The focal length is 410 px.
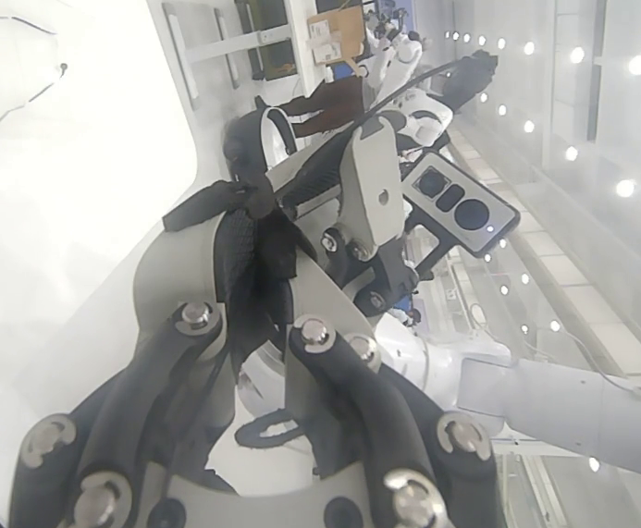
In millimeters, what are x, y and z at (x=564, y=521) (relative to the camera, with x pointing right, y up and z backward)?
(2552, -2727, -5165)

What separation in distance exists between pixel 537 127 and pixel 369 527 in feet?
24.196

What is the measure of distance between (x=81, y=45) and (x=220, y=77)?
7.236 feet

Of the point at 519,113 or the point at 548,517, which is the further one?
the point at 519,113

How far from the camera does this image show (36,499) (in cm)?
6.5

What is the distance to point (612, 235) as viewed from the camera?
5.555m

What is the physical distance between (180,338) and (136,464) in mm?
27

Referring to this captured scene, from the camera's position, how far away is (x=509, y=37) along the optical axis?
6.302m

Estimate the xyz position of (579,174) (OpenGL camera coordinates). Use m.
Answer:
(3.351, 1.249, -5.902)

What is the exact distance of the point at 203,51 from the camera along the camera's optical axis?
1.837 m

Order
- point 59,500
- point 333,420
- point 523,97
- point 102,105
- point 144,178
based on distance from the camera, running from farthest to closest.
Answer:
point 523,97, point 144,178, point 102,105, point 333,420, point 59,500

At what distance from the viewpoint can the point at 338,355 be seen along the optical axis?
3.61 inches

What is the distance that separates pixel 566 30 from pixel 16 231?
700.6 centimetres

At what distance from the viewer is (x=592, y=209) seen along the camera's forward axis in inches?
228.70

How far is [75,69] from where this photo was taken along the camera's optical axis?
0.327 m

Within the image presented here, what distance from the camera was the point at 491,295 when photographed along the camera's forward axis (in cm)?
633.0

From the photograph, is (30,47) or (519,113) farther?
(519,113)
